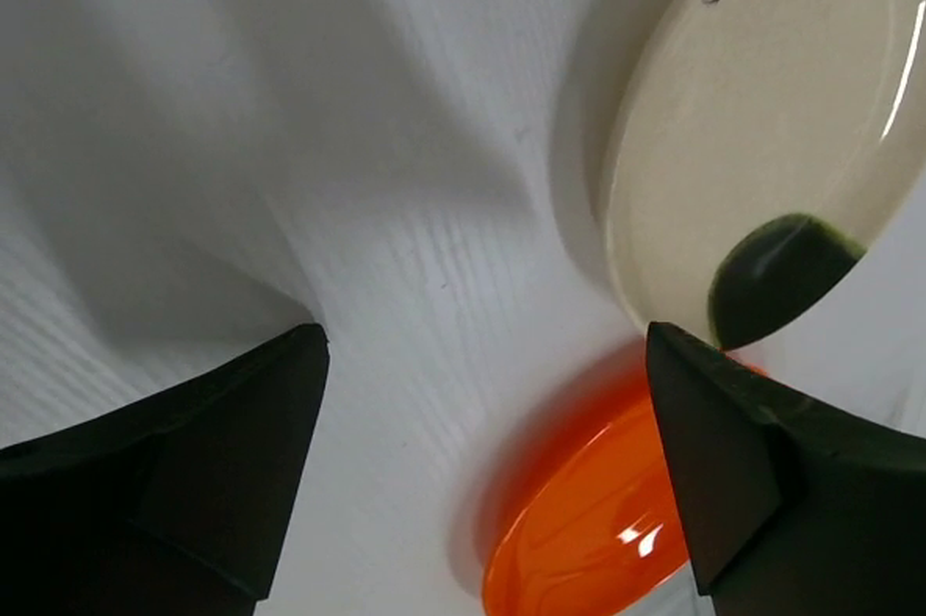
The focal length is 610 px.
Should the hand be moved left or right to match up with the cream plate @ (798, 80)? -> right
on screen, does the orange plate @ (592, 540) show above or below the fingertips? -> below
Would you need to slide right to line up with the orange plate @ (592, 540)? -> yep
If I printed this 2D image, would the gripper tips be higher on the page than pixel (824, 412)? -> yep
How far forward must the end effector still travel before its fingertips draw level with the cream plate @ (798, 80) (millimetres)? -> 80
